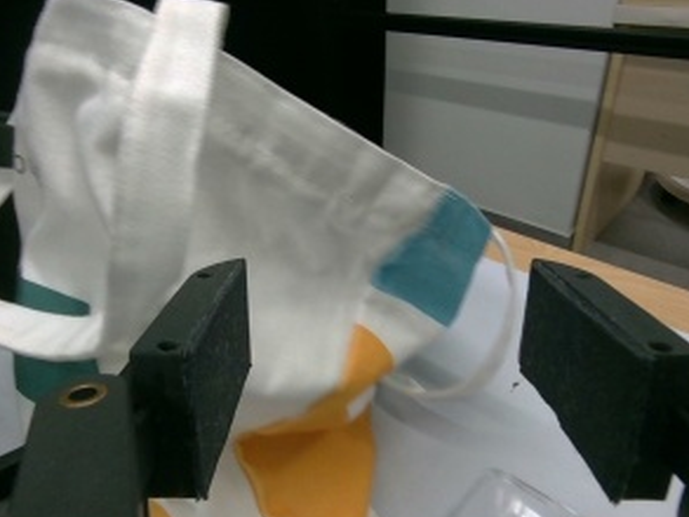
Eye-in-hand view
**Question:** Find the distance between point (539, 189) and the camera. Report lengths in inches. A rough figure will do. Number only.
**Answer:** 62

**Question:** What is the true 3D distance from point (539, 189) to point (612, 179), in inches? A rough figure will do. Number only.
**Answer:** 10

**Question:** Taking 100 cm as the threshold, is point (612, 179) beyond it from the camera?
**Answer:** Yep.

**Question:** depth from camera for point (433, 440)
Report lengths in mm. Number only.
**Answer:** 340

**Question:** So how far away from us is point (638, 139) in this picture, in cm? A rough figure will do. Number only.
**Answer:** 135

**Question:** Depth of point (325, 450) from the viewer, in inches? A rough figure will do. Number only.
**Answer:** 13

